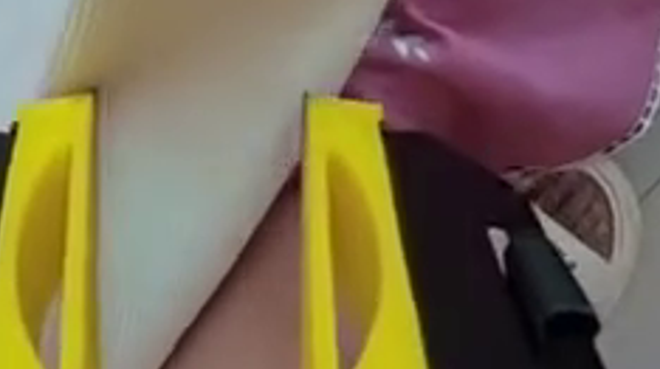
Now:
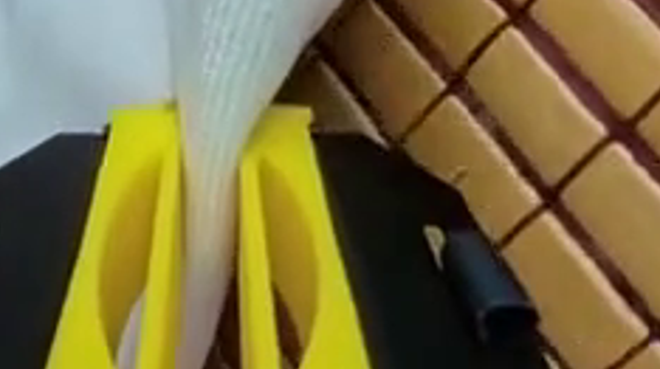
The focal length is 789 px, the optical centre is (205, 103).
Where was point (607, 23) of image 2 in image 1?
out of view
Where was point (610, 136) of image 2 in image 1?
out of view
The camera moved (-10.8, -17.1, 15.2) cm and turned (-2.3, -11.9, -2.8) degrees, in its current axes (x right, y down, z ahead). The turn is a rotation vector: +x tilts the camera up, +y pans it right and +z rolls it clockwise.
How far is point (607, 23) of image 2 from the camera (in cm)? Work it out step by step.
Match in image 1: out of view, so can't triangulate
Estimated depth ≈ 15.5 cm
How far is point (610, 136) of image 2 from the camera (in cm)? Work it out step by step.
Match in image 1: out of view, so can't triangulate
Estimated depth ≈ 15.4 cm
